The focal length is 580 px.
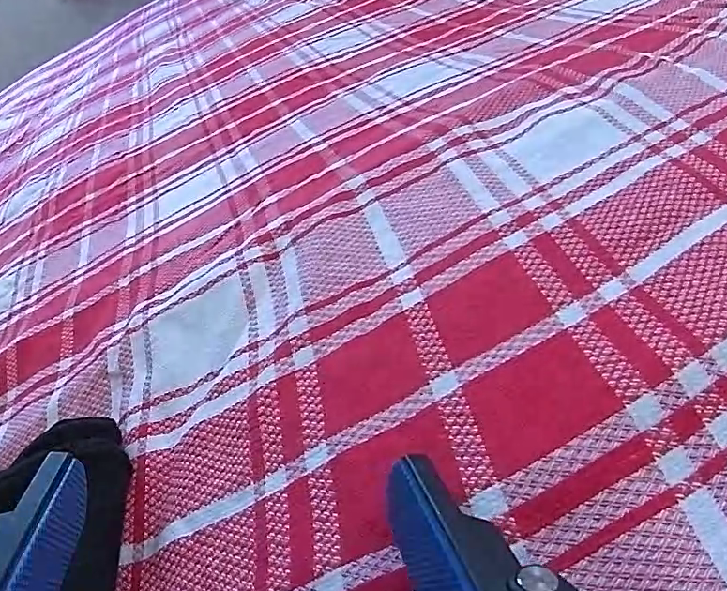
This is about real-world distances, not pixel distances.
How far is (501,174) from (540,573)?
164 millimetres

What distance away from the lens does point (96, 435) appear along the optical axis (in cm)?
18.5

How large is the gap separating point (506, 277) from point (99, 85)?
2.245ft

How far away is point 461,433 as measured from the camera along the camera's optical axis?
14.0cm

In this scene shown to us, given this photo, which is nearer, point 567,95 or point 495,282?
point 495,282

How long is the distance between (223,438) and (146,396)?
0.164 feet

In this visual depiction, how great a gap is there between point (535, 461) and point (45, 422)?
0.209 m

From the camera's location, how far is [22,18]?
1791mm

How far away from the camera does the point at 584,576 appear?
0.331 ft

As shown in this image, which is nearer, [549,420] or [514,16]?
[549,420]

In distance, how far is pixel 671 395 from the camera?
4.83 inches

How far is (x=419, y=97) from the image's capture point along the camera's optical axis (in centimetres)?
31.4

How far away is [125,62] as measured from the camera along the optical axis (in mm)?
744

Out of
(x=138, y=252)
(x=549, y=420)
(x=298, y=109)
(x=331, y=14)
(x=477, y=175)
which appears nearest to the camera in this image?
(x=549, y=420)

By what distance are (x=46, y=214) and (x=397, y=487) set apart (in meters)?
0.422

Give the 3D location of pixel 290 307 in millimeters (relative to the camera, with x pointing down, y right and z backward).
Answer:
(4, -27, -207)

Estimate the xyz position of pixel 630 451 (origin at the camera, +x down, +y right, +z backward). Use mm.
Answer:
(34, 63, -117)

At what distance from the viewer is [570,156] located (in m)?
0.208

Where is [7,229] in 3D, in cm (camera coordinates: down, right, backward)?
(-6.2, -31.1, -43.4)

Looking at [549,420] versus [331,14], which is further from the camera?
[331,14]

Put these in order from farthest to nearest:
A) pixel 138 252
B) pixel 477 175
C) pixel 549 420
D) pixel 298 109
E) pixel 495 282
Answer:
pixel 298 109 > pixel 138 252 > pixel 477 175 > pixel 495 282 > pixel 549 420

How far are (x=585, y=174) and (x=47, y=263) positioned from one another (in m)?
0.342

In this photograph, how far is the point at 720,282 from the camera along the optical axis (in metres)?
0.139
